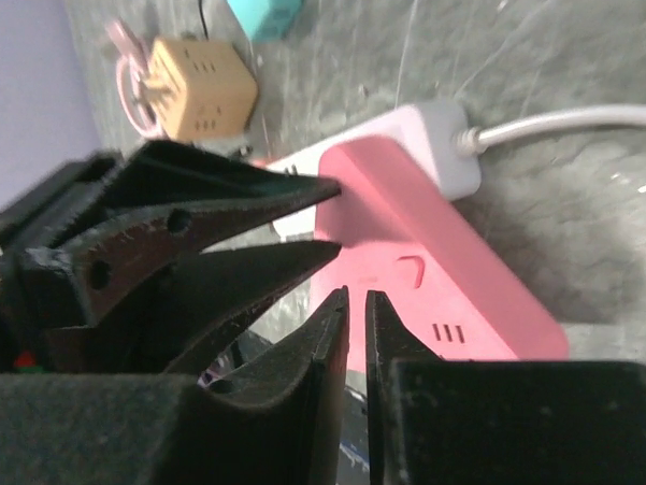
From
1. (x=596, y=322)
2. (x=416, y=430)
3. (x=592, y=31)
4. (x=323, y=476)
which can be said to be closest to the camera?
(x=416, y=430)

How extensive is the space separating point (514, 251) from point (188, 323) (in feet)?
0.490

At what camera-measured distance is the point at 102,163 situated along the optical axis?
0.606 ft

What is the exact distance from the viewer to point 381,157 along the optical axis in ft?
0.669

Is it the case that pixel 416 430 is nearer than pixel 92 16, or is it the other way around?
pixel 416 430

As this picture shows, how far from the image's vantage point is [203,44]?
0.353m

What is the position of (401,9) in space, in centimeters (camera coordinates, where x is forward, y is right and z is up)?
(23.2, 4.0, 11.8)

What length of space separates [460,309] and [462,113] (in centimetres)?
9.7

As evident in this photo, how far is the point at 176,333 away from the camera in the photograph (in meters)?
0.173

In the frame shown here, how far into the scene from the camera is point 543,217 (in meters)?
0.201

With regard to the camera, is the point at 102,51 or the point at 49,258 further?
the point at 102,51

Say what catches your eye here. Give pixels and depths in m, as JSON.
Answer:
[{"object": "tan cube", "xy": [201, 86], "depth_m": 0.331}]

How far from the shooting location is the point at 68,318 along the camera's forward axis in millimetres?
127

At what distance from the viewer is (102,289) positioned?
0.430 feet

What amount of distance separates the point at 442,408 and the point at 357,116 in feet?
0.867

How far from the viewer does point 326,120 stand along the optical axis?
0.306 m

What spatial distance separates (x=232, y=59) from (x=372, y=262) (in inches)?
8.96

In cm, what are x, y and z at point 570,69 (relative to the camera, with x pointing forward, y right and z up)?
(17.3, 9.8, 6.9)
